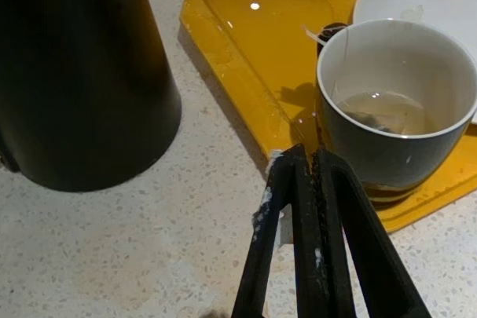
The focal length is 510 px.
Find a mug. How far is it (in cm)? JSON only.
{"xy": [399, 77], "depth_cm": 33.1}
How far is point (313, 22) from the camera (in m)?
0.45
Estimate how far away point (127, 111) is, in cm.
32.9
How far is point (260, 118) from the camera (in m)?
0.36
